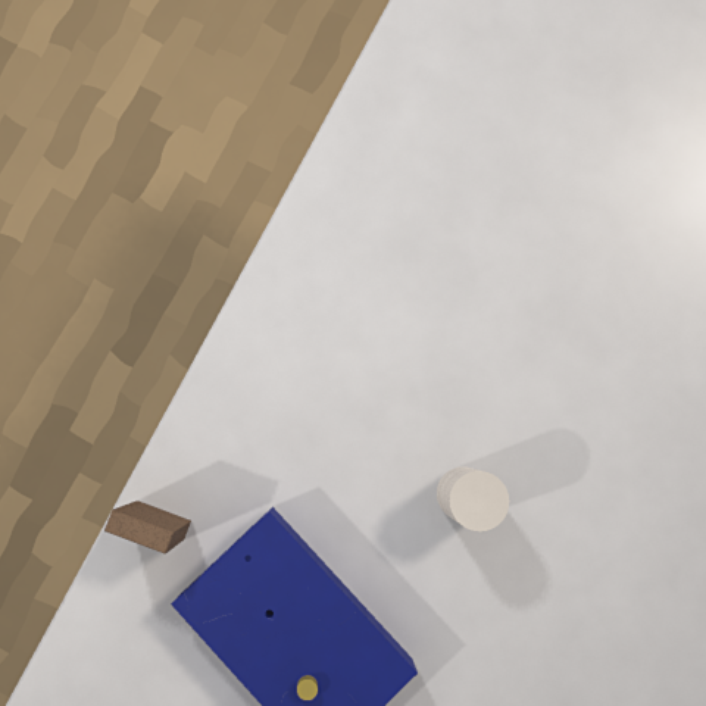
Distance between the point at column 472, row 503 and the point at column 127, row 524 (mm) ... 210 mm
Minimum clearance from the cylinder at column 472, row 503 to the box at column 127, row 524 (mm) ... 168 mm
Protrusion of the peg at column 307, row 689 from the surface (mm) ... 8 mm
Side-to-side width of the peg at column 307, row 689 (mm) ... 13 mm
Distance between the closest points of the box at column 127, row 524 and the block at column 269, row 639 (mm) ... 25 mm
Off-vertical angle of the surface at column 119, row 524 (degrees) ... 90 degrees
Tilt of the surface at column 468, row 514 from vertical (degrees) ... 90 degrees
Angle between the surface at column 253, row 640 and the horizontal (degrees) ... 0 degrees
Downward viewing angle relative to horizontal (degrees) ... 84 degrees
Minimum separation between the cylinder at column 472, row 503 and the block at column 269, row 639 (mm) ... 83 mm
